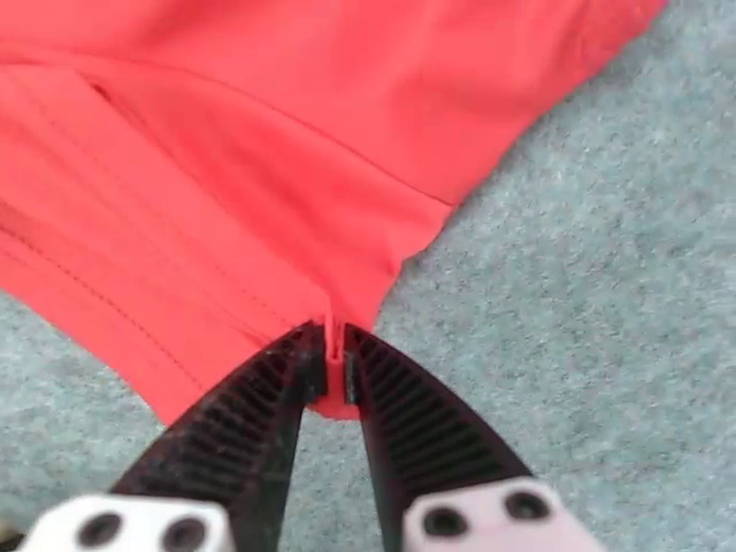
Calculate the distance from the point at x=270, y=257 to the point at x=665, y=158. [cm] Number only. 12.4
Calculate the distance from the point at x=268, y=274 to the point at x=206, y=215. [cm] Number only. 2.3
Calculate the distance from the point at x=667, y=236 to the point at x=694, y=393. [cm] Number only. 6.7
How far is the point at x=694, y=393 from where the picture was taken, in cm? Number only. 19.7
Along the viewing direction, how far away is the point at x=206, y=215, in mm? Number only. 144
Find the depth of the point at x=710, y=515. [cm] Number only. 22.2
